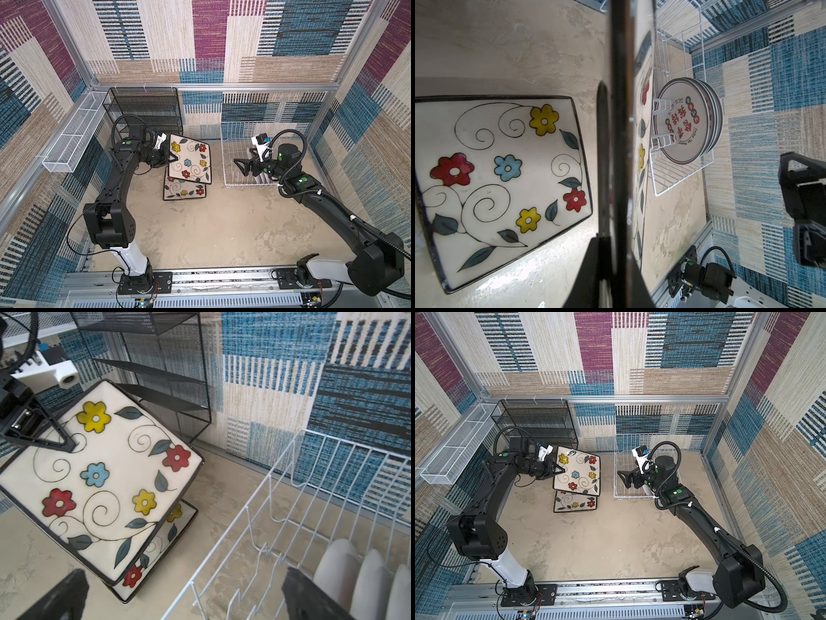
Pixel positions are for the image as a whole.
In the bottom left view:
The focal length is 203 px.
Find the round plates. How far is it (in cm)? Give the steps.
Pixel: (369, 589)
Opposite edges: (354, 589), (388, 595)
Size in the image = √((388 - 354)² + (595 - 589)²) = 35 px
Real size ≈ 3.0 cm
Distance = focal length × real size / size in the image = 203 × 3.0 / 35 = 17.4 cm
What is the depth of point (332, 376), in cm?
36.7
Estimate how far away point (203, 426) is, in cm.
57.9
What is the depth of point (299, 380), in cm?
40.8
